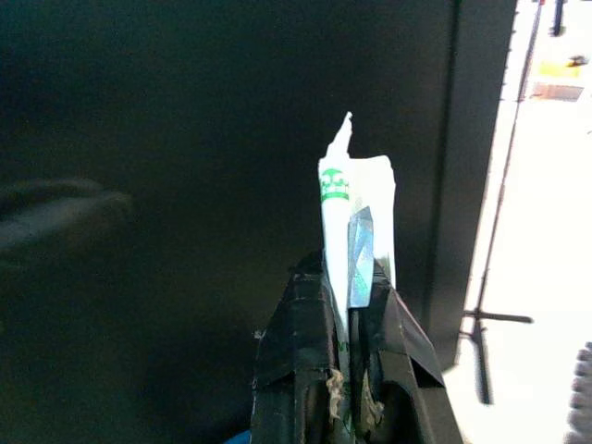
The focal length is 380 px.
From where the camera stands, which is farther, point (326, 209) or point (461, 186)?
point (461, 186)

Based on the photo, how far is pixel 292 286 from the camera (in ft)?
0.271

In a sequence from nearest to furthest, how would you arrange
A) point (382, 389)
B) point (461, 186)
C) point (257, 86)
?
1. point (382, 389)
2. point (257, 86)
3. point (461, 186)

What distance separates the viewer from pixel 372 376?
65 mm

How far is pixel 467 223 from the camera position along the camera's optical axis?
83.6 centimetres

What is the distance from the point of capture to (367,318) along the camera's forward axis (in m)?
0.073

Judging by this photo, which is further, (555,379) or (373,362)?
(555,379)

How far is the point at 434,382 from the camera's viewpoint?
6.7 centimetres

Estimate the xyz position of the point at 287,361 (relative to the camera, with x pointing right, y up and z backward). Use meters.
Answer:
(-0.002, -0.025, -0.065)

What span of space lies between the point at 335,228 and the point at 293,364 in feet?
0.097

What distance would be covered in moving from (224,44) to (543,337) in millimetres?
1085

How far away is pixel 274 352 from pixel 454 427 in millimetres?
32

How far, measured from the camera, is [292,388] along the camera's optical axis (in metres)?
0.063

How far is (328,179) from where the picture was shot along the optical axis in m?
0.083

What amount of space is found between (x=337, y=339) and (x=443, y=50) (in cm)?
63.5

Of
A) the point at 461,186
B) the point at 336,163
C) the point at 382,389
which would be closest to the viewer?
the point at 382,389

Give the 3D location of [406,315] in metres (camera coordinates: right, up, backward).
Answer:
(0.022, -0.020, -0.077)

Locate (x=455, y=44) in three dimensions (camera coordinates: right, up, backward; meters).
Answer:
(0.255, 0.278, -0.609)

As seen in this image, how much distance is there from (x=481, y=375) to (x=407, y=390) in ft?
3.441

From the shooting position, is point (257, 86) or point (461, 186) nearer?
point (257, 86)

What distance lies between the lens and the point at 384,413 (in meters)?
0.064

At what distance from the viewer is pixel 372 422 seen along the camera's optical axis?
65mm
